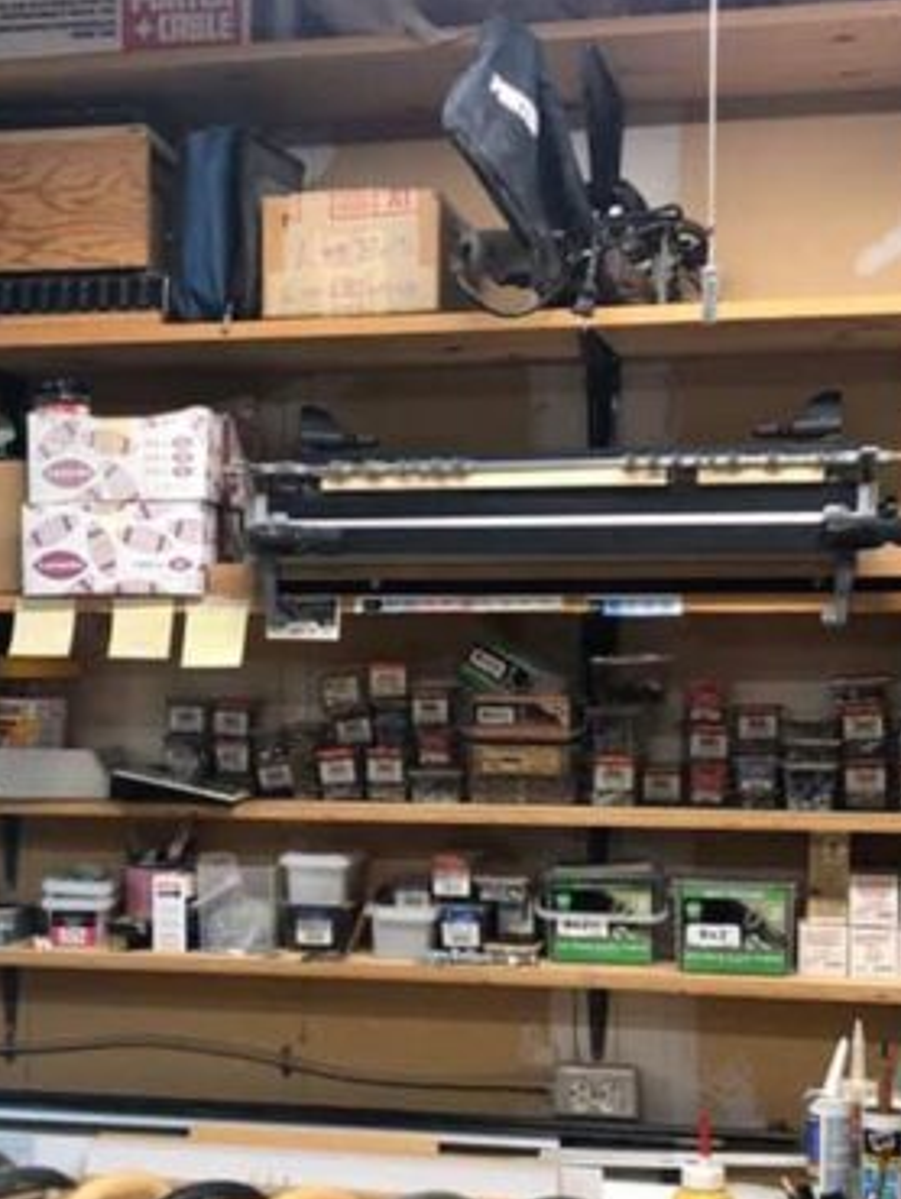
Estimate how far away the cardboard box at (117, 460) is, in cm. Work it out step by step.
Edges: (25, 455), (234, 455)
True size ≈ 28.7 cm
Apparent size = 234 − 25 = 209 px
Focal length ≈ 1820 px
Distance from the camera = focal length × true size ÷ apparent size = 1820 × 28.7 ÷ 209 = 249.9 cm
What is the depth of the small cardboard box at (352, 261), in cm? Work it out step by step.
Edges: (258, 250), (445, 250)
True size ≈ 25.0 cm
Apparent size = 445 − 258 = 187 px
Distance from the camera = focal length × true size ÷ apparent size = 1820 × 25.0 ÷ 187 = 243.3 cm
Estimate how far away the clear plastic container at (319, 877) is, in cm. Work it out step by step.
Edges: (278, 867), (360, 867)
True size ≈ 12.1 cm
Apparent size = 360 − 278 = 82 px
Distance from the camera = focal length × true size ÷ apparent size = 1820 × 12.1 ÷ 82 = 268.6 cm
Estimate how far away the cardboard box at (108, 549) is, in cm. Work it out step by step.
Edges: (21, 549), (217, 549)
True size ≈ 27.1 cm
Apparent size = 217 − 21 = 196 px
Distance from the camera = focal length × true size ÷ apparent size = 1820 × 27.1 ÷ 196 = 251.6 cm
